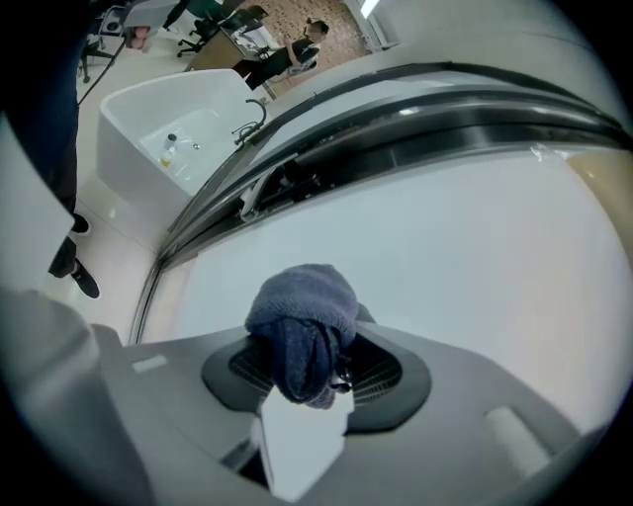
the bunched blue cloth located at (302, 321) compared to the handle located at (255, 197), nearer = The bunched blue cloth
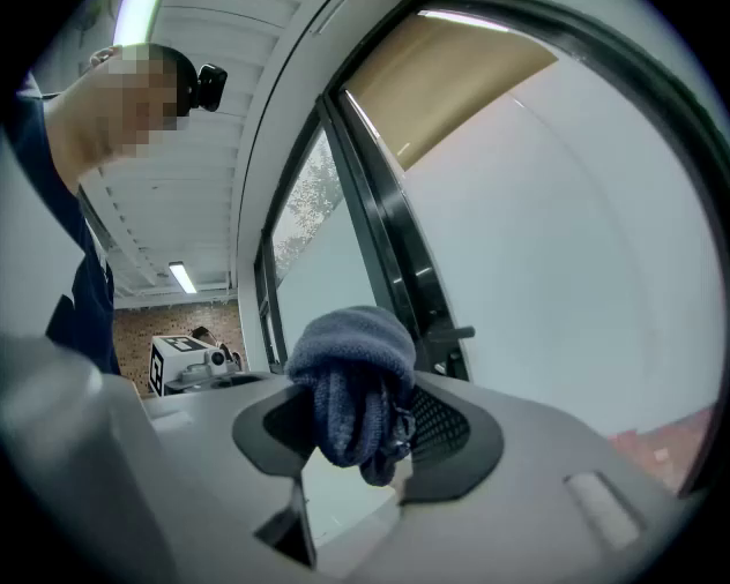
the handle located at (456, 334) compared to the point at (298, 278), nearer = The handle located at (456, 334)
